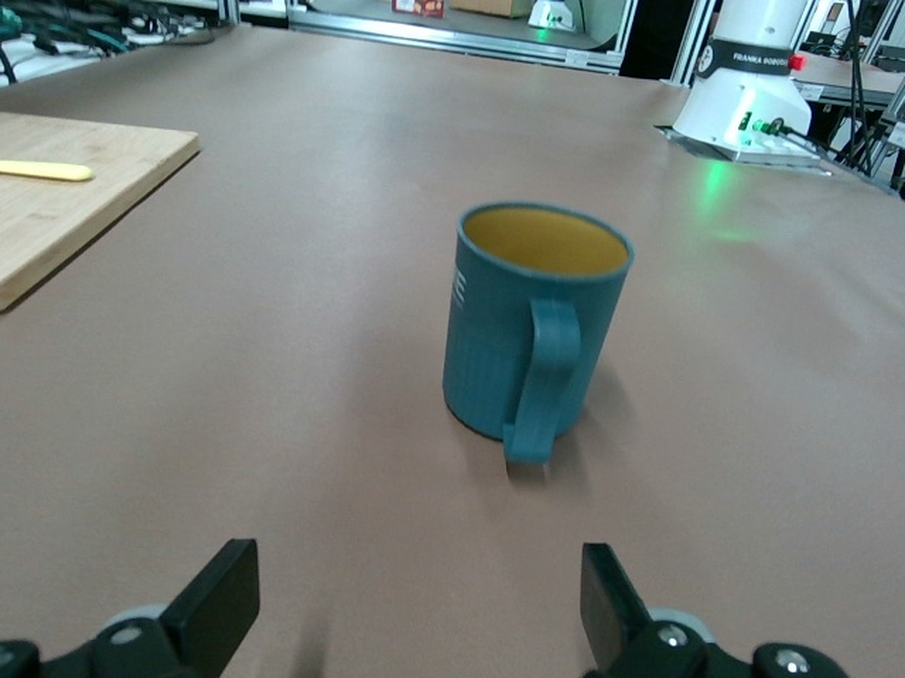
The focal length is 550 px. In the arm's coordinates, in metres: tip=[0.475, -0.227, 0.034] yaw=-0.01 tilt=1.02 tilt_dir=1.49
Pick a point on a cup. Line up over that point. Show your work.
Cup: at (530, 325)
Where the gripper would land: (415, 621)
Error right in the picture: about 0.039 m
Error up in the picture: about 0.092 m
Picture right, in the arm's axes = (cos(yaw), sin(yaw)) = (cos(-0.01), sin(-0.01)) = (1.000, -0.010)
Picture up, in the arm's axes = (-sin(yaw), cos(yaw)) = (0.010, 1.000)
Move = error right * picture right + error up * picture up = 0.039 * (1.000, -0.010) + 0.092 * (0.010, 1.000) = (0.040, 0.092) m
Goal = tip + move = (0.475, -0.227) + (0.040, 0.092) = (0.515, -0.135) m
Distance to move = sqrt(0.040^2 + 0.092^2) = 0.100 m
Already lined up (within 0.02 m)? 0.100 >= 0.02, so no
